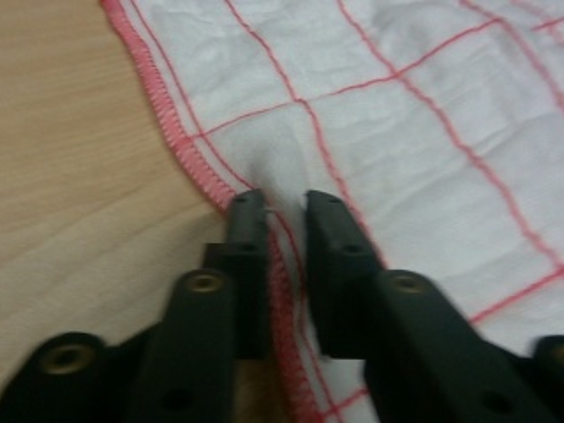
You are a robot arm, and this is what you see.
depth at point (251, 117): 13 cm.
range point (543, 134) to point (251, 117): 11 cm.
camera-to-point (18, 259) distance: 10 cm.
camera-to-point (372, 196) distance: 12 cm.
point (71, 245) camera range: 10 cm.
point (335, 318) vs point (543, 134) farther: Point (543, 134).
depth of point (399, 252): 11 cm.
